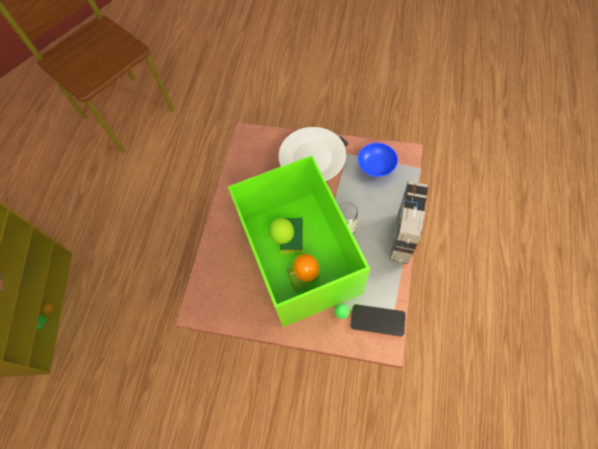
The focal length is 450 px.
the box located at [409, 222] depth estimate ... 4 ft
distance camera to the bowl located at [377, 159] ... 5 ft
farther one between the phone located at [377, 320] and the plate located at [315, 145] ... the plate
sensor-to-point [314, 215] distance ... 5 ft
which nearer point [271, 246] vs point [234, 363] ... point [271, 246]
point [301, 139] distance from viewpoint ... 5 ft
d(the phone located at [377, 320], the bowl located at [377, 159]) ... 2 ft
